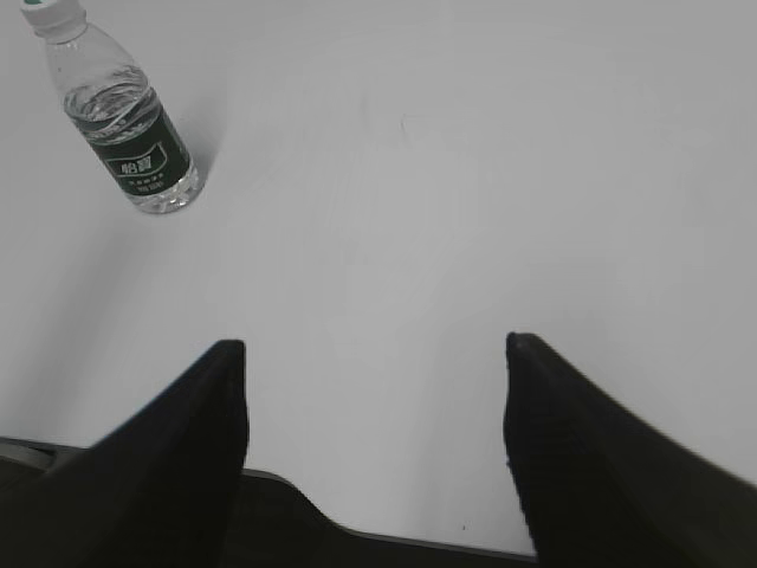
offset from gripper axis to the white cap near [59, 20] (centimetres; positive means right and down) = [-18.1, -6.0]
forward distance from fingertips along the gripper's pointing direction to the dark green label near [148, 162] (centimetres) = 31.0
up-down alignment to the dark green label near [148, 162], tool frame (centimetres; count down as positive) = 3.3
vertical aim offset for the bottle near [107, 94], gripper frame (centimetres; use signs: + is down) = -1.7
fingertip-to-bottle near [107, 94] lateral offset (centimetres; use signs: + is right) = -16.4
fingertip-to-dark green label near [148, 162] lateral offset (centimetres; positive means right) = -15.5
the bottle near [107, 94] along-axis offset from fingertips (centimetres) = 28.4
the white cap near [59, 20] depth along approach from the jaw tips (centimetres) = 27.9
